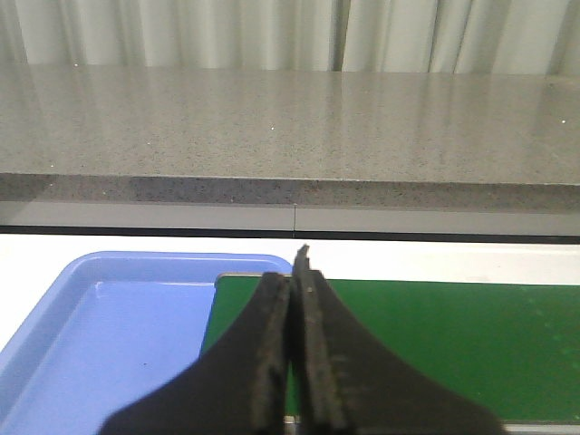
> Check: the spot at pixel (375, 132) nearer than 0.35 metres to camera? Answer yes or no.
no
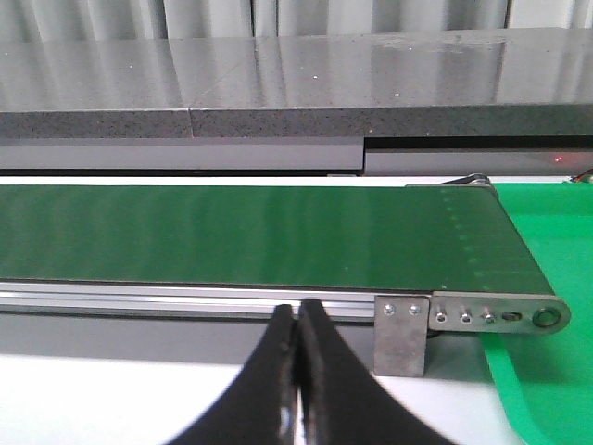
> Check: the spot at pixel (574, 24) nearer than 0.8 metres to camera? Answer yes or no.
no
